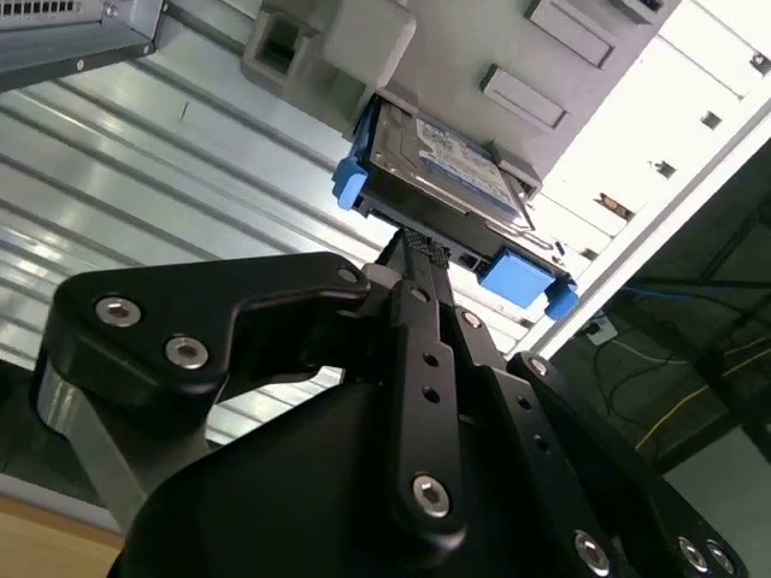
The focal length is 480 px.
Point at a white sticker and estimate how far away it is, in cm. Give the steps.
Pixel: (451, 155)
Endpoints: (418, 135), (511, 194)
Span in pixels = sqrt((511 - 418)^2 + (194 - 135)^2) = 110 px
Real span ≈ 5.9 cm
Depth = focal length * real span / span in pixels = 480 * 5.9 / 110 = 25.7 cm
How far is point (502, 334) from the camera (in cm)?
42.6
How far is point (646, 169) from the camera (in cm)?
34.2
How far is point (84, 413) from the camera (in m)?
0.069
